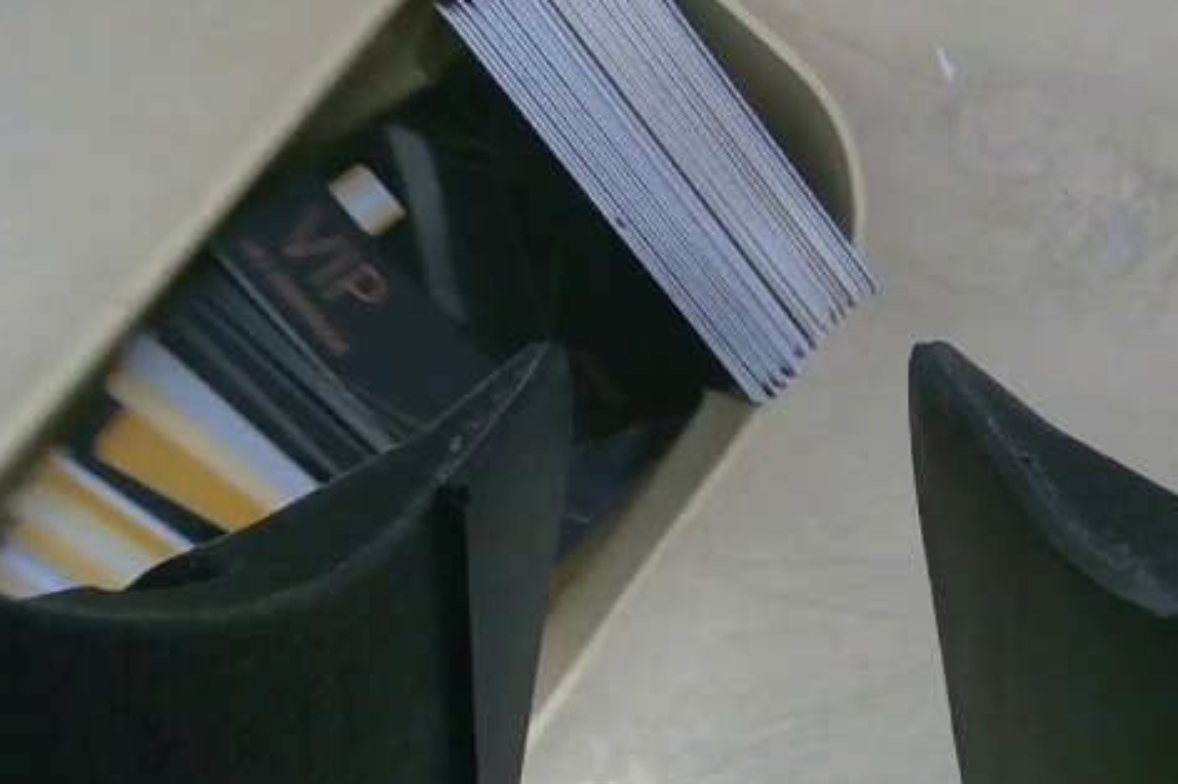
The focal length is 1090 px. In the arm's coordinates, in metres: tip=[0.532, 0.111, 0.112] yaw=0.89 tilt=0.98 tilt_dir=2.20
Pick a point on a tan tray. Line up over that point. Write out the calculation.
Tan tray: pixel (395, 53)
Where the gripper would land: (617, 341)
Offset right in the picture ~ -0.041 m
Offset up in the picture ~ 0.057 m
Picture right, in the arm's axes = (cos(yaw), sin(yaw)) = (cos(0.89), sin(0.89)) = (0.629, 0.777)
Picture up, in the arm's axes = (-sin(yaw), cos(yaw)) = (-0.777, 0.629)
Move = offset right * picture right + offset up * picture up = -0.041 * (0.629, 0.777) + 0.057 * (-0.777, 0.629) = (-0.070, 0.004) m
New position = tip + move = (0.532, 0.111) + (-0.070, 0.004) = (0.462, 0.115) m
Distance to move = sqrt((-0.070)**2 + 0.004**2) = 0.070 m
Lined up to begin with (within 0.02 m)? 0.070 >= 0.02, so no
